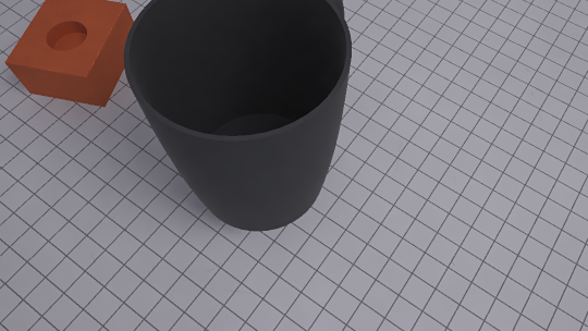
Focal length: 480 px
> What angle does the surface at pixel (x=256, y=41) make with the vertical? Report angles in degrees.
around 3°
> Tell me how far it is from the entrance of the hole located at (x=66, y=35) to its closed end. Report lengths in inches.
around 0.4 inches
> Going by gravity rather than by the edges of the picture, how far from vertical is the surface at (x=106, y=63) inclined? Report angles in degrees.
around 0°
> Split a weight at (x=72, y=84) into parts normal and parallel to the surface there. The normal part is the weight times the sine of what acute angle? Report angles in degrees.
around 0°
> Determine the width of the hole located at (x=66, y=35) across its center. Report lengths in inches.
around 1.0 inches
